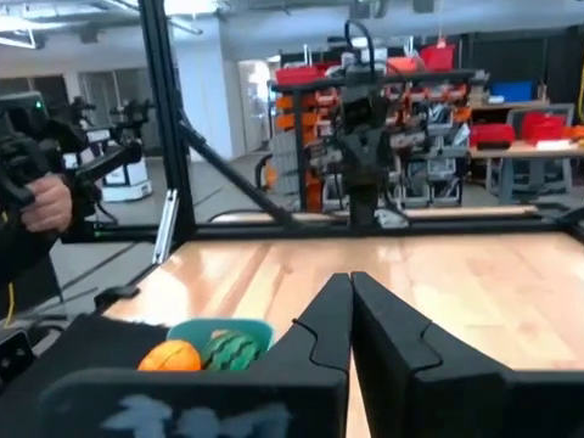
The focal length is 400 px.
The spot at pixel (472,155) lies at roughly 2.13 metres from the camera.
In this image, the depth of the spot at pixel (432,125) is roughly 2.10 metres.
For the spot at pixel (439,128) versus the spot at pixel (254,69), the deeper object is the spot at pixel (254,69).
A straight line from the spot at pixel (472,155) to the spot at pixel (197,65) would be 3.79 metres long.
